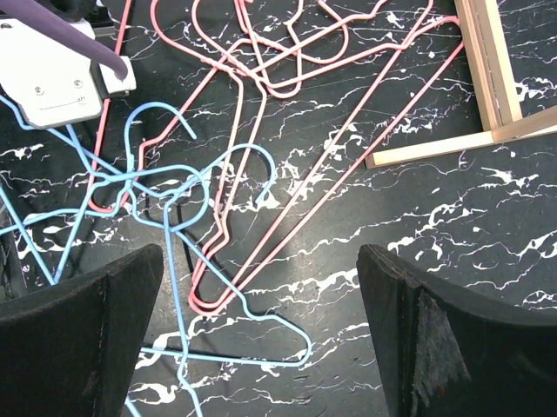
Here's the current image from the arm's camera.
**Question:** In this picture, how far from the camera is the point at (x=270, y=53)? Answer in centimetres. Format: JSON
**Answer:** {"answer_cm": 34.3}

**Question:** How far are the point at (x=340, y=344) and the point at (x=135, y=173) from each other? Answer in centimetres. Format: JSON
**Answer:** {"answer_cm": 26.1}

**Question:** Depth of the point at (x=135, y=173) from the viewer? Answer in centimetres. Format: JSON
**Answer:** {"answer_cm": 32.6}

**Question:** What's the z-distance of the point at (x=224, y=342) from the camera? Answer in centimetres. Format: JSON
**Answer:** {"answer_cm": 33.0}

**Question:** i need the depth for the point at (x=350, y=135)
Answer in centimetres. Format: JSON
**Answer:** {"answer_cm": 34.7}

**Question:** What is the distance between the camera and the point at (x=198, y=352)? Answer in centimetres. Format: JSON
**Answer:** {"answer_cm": 32.8}

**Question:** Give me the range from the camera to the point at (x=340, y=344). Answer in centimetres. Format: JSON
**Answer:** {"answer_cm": 33.9}

